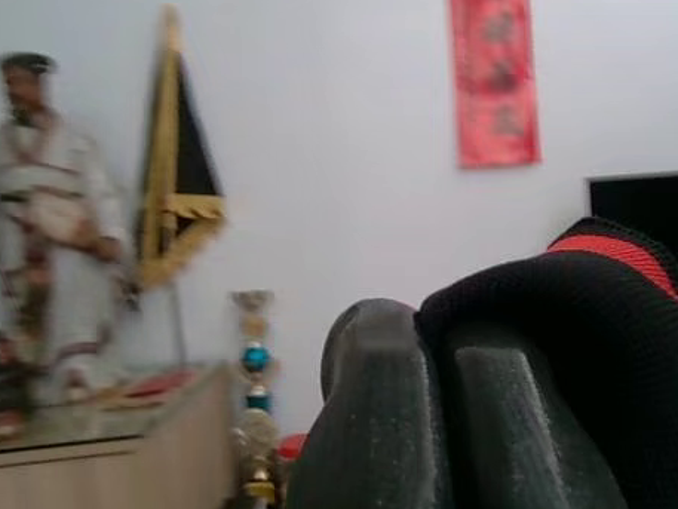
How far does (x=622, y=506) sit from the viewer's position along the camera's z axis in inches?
2.30

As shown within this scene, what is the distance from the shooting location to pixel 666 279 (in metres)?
0.094

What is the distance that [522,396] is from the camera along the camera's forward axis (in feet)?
0.215

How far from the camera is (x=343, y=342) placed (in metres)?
0.085

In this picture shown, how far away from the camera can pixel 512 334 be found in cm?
7.7

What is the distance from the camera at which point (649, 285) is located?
0.076 meters

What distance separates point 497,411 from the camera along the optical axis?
0.063 metres

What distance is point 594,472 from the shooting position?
59 millimetres
